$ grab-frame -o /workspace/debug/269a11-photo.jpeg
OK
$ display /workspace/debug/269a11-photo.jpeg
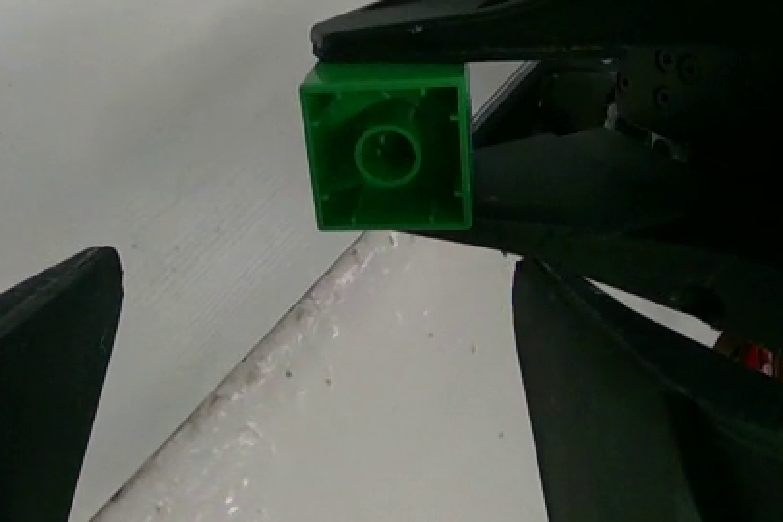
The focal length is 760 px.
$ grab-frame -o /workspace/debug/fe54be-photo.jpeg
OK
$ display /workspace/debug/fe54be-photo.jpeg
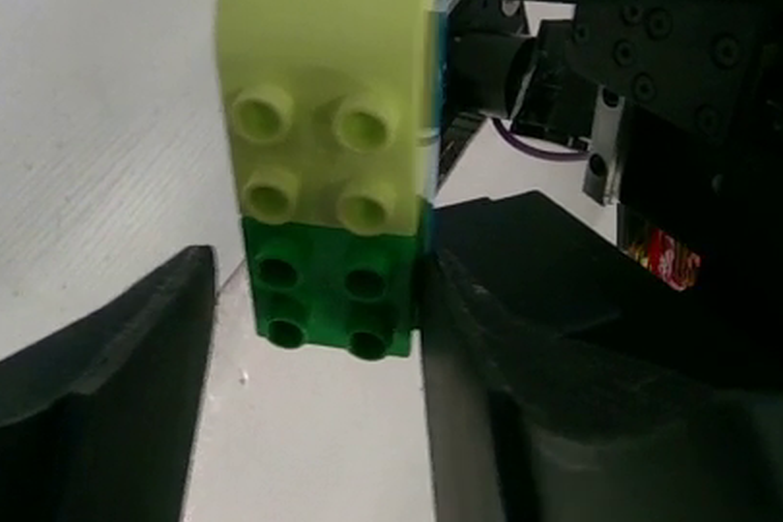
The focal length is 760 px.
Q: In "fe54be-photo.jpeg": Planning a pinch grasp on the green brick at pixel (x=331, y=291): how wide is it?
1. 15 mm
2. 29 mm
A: 2
